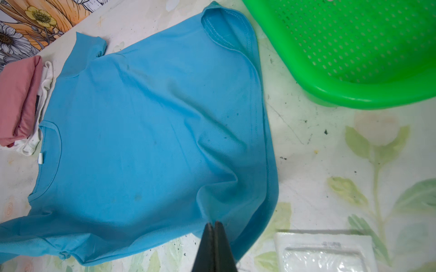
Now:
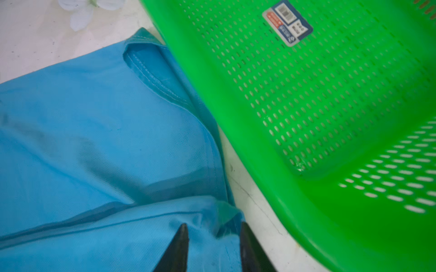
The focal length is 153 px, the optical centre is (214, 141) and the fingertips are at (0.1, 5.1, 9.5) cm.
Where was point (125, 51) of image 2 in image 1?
[202, 16]
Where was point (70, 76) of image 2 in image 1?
[164, 40]
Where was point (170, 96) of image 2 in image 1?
[229, 45]
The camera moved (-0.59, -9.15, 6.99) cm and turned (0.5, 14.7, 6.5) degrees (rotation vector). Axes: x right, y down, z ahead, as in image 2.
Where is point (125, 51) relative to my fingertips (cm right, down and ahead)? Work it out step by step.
Match in image 1: (202, 16)
Lens distortion: small, but non-square pixels can throw off triangulation
Depth ~ 19.3 cm
Right of the camera ~ -11.2 cm
Down from the camera ~ -10.7 cm
Offset = (right, down, depth) - fingertips = (-11.2, -10.7, 19.3) - (0.1, 5.1, 9.5) = (-11.3, -15.8, 9.8) cm
Would closing now pinch that exact spot? no
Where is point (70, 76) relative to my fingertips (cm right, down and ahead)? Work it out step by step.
Match in image 1: (164, 40)
Lens distortion: small, but non-square pixels can throw off triangulation
Depth ~ 20.5 cm
Right of the camera ~ -19.2 cm
Down from the camera ~ -8.3 cm
Offset = (right, down, depth) - fingertips = (-19.2, -8.3, 20.5) - (0.1, 5.1, 9.5) = (-19.3, -13.4, 11.0) cm
Would closing now pinch that exact spot? no
